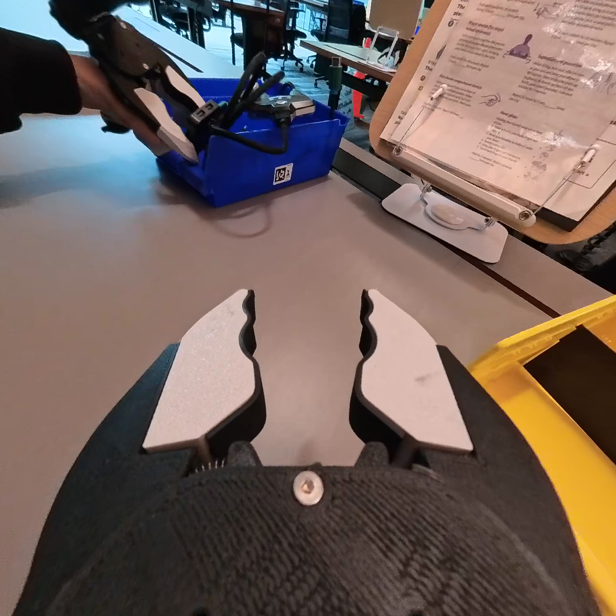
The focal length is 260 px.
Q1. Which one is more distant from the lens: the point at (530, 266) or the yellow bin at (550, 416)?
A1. point at (530, 266)

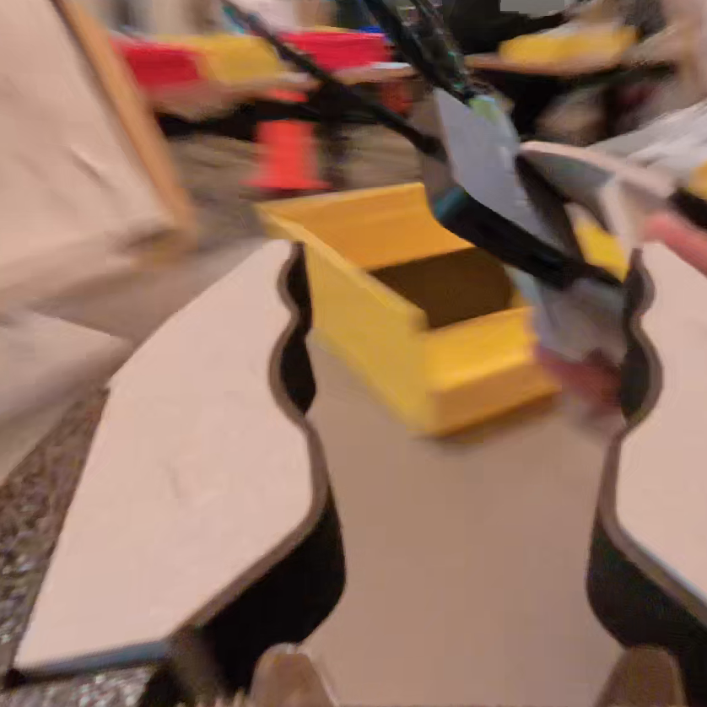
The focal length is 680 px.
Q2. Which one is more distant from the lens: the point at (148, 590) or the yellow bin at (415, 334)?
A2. yellow bin at (415, 334)

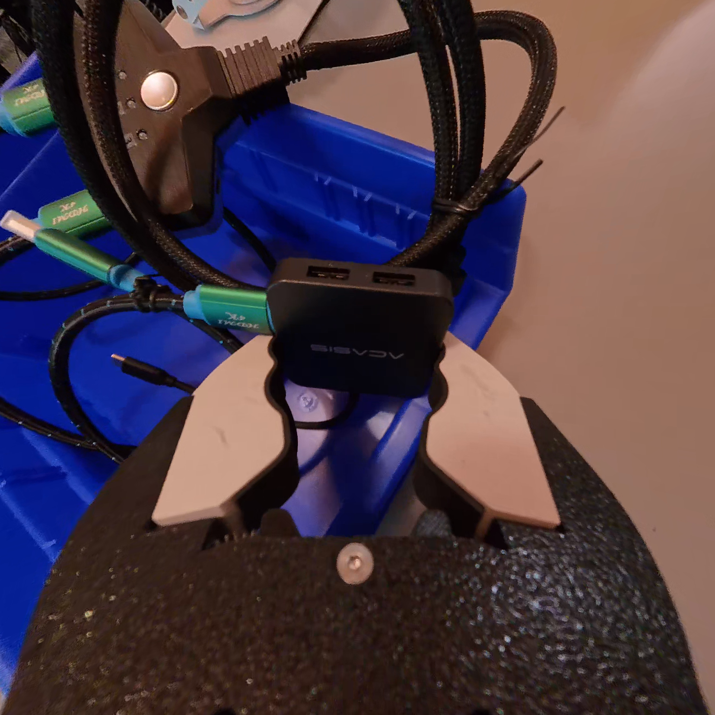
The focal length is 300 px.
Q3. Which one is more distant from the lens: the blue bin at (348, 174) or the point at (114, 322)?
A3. point at (114, 322)

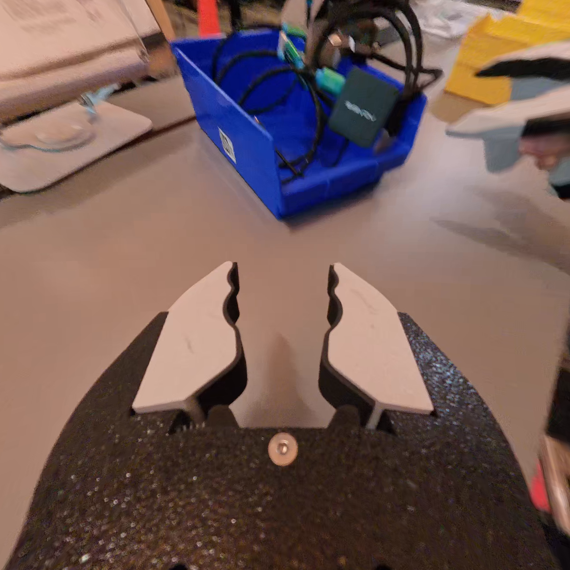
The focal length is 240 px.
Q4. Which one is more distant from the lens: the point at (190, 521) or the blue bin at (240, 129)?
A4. blue bin at (240, 129)

